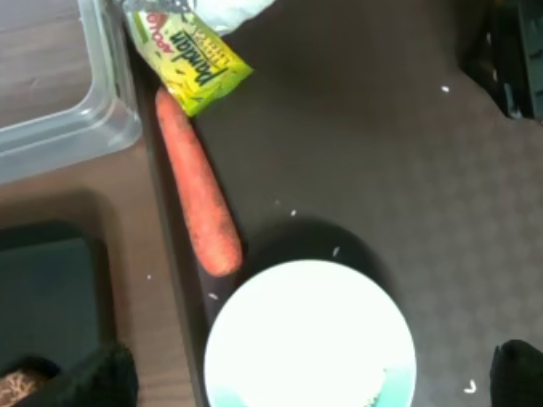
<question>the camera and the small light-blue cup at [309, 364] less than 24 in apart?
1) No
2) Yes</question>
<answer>2</answer>
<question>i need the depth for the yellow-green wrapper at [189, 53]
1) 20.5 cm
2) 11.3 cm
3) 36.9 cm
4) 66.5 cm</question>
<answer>3</answer>
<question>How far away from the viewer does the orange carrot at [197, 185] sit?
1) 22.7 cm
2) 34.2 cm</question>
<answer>2</answer>
